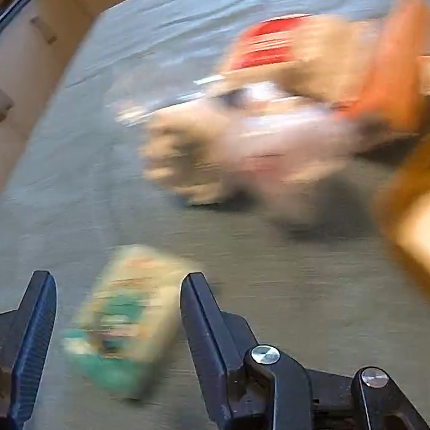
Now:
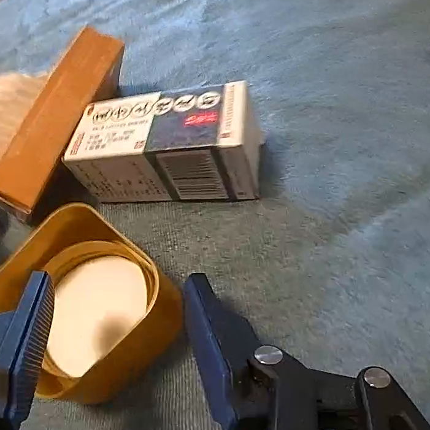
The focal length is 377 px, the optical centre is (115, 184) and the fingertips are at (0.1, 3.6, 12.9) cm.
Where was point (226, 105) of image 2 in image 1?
out of view
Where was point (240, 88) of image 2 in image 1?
out of view
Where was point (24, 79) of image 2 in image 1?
[344, 22]
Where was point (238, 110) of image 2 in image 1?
out of view
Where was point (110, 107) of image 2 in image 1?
out of view
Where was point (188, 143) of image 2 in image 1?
out of view
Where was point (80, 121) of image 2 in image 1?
[420, 67]
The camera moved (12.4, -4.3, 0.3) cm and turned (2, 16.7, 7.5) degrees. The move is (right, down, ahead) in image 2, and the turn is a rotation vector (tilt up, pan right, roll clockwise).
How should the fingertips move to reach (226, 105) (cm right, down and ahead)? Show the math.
In image 1: out of view, so can't triangulate
Estimated depth ≈ 13.5 cm
Right of the camera ≈ 4.2 cm
Down from the camera ≈ -2.9 cm
Offset = (right, down, depth) − fingertips = (4.2, -2.9, 13.5) − (0.1, 3.6, 12.9) = (4.1, -6.5, 0.6) cm
Is that point where the fingertips would close? no
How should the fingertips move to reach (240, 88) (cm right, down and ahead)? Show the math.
In image 1: out of view, so can't triangulate
Estimated depth ≈ 13.6 cm
Right of the camera ≈ 4.8 cm
Down from the camera ≈ -3.7 cm
Offset = (right, down, depth) − fingertips = (4.8, -3.7, 13.6) − (0.1, 3.6, 12.9) = (4.7, -7.3, 0.7) cm
Is that point where the fingertips would close? no
